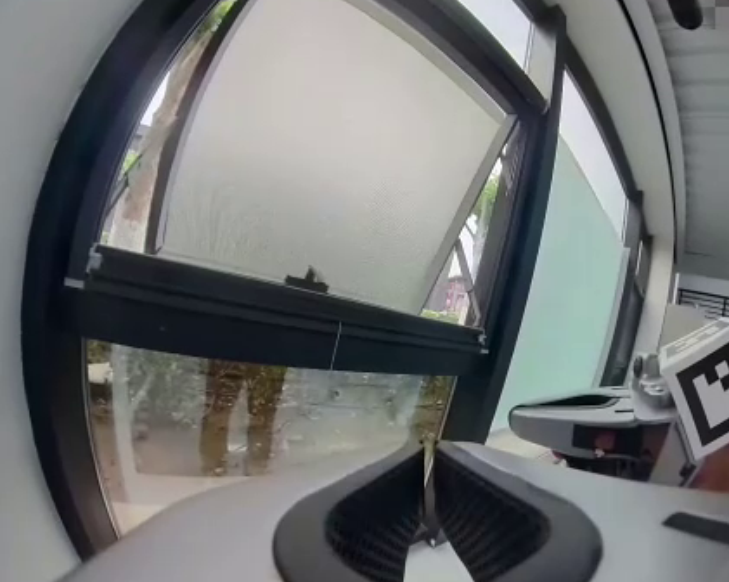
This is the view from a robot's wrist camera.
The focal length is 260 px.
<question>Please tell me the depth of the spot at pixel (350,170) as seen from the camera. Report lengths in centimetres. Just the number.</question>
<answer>67.5</answer>
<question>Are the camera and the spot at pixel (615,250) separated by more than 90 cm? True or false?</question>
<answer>true</answer>
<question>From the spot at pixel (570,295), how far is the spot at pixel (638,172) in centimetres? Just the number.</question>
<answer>148.7</answer>
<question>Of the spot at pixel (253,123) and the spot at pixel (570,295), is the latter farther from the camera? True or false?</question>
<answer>true</answer>
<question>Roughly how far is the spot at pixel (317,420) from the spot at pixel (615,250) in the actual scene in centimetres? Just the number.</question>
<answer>214.5</answer>
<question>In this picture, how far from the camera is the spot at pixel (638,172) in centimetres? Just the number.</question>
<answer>127.7</answer>
